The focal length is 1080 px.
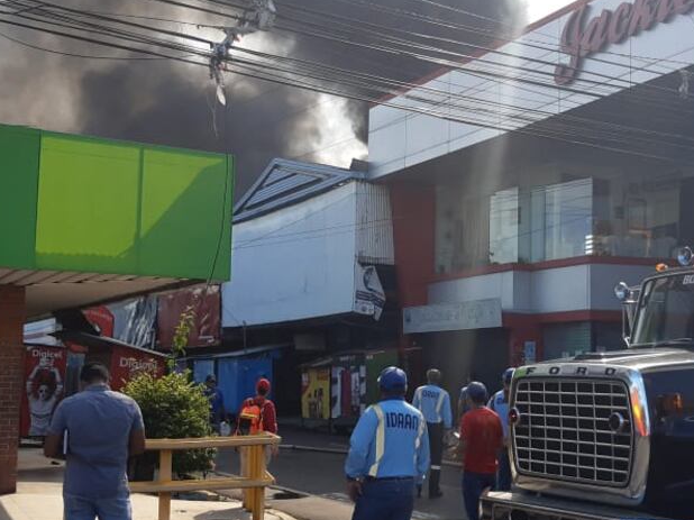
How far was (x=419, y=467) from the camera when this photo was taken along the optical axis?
22.4 ft

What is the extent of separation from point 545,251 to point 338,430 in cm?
864

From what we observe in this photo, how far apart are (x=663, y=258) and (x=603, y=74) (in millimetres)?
6099

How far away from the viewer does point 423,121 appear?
106ft

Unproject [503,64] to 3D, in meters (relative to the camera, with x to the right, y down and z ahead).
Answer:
(3.97, -4.95, 27.16)

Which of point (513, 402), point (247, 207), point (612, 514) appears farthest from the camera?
point (247, 207)

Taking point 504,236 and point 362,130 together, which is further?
point 362,130

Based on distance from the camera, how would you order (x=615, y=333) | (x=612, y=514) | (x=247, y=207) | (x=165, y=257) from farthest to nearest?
(x=247, y=207), (x=615, y=333), (x=165, y=257), (x=612, y=514)

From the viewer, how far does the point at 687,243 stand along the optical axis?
27875 millimetres

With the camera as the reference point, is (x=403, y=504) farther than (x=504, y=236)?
No

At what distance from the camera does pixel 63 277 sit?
1185cm

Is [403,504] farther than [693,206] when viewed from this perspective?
No

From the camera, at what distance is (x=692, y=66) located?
22848mm

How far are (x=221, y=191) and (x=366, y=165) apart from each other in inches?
981

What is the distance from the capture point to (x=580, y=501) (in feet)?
23.3

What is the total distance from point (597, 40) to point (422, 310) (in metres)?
9.81

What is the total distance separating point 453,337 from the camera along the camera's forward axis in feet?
103

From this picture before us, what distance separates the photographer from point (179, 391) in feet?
44.5

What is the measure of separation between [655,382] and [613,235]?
2226 centimetres

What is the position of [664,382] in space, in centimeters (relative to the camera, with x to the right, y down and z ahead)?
(204, 79, 679)

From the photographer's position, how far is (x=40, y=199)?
10.5 m

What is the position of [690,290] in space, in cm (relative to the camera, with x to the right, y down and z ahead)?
(267, 23, 823)

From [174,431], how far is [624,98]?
15.6 meters
